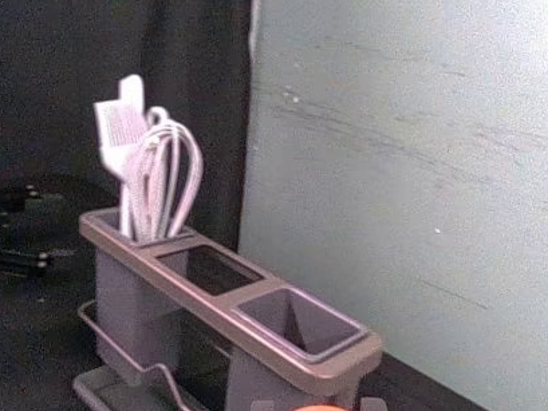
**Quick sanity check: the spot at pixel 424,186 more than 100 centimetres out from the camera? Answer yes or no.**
No.

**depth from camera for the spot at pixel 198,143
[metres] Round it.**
1.03

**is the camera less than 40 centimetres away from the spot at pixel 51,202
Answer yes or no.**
No.

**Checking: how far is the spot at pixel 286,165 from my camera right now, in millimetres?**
1000

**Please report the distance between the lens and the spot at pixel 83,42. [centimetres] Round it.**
87

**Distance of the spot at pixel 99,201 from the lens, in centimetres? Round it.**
86

